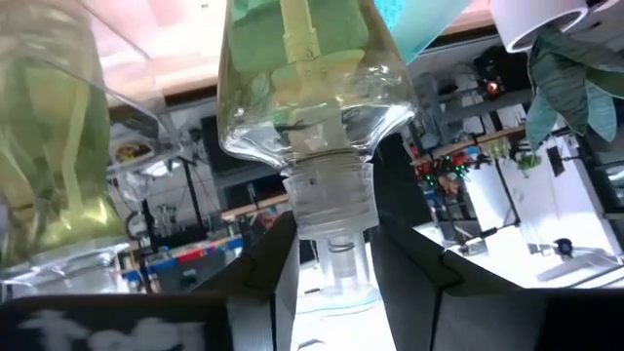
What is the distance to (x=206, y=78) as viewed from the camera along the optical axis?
430 millimetres

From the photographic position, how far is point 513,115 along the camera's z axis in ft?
12.268

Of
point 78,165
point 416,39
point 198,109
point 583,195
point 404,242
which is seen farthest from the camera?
point 583,195

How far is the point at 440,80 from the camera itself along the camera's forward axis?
364.4 cm

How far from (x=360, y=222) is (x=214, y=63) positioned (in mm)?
373

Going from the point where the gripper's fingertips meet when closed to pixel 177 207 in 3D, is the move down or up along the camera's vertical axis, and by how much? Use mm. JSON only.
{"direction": "down", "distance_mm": 241}

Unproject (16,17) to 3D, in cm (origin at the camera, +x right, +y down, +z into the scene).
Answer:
(-21.3, -11.4, 22.8)

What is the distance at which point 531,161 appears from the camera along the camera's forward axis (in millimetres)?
3483

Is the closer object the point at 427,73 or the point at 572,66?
the point at 572,66

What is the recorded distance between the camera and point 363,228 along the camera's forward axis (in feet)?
0.302

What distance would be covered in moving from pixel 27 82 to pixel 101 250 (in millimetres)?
136

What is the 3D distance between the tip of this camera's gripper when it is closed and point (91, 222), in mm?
231

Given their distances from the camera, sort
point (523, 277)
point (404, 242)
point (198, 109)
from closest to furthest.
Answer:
point (404, 242) → point (198, 109) → point (523, 277)

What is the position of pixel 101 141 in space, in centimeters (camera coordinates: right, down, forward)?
(-18.3, -2.9, 27.5)

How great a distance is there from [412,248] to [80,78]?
0.303 m

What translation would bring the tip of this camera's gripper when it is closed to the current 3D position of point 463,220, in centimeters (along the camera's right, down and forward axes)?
(175.9, 51.5, 354.6)

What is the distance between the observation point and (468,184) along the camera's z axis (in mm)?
3706

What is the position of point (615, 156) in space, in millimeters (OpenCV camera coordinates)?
(2736, -162, 2816)

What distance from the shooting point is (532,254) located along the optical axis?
3625 millimetres

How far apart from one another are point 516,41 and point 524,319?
514 mm

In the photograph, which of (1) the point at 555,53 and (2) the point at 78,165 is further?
(1) the point at 555,53

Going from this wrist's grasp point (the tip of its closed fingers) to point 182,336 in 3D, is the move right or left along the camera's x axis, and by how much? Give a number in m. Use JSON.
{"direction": "left", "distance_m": 0.024}

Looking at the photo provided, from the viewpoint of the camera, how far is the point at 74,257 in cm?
23.3

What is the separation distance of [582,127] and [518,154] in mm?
3833

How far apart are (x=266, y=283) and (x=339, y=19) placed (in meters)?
0.079

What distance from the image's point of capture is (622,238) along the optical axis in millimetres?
2956

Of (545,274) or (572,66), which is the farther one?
(545,274)
